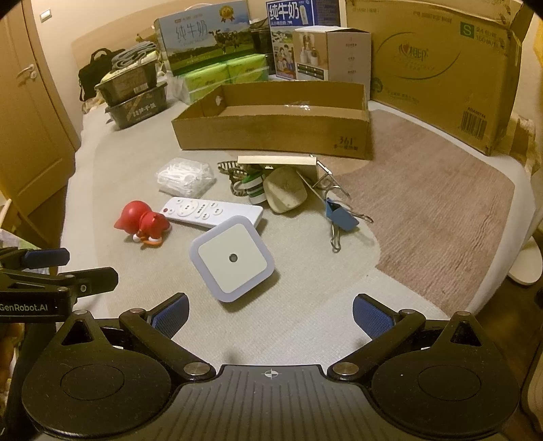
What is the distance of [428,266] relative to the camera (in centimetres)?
22.3

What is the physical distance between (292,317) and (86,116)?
4.494 ft

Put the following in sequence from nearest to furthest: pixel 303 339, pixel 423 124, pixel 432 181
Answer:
pixel 303 339, pixel 432 181, pixel 423 124

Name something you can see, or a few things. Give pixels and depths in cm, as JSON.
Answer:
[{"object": "open cardboard box", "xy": [272, 131], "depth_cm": 36.5}, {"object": "square white night light", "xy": [231, 258], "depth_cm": 22.0}]

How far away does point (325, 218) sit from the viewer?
0.290m

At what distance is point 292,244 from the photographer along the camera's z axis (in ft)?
0.886

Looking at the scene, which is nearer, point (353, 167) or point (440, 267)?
point (440, 267)

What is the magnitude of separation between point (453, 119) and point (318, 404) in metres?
0.550

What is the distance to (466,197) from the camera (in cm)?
28.2

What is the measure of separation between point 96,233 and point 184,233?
163 mm

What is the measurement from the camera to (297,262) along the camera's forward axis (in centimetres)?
25.4

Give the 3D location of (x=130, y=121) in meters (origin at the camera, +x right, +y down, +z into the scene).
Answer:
(-0.416, -0.335, 0.616)

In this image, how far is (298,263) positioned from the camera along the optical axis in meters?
0.253

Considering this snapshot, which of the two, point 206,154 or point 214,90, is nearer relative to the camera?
point 206,154

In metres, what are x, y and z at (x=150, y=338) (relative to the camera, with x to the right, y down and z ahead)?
(-0.038, 0.033, 0.069)

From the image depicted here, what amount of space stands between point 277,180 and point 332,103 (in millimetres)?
328

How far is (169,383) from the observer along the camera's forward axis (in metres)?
0.049

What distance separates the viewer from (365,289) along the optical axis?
0.222 m
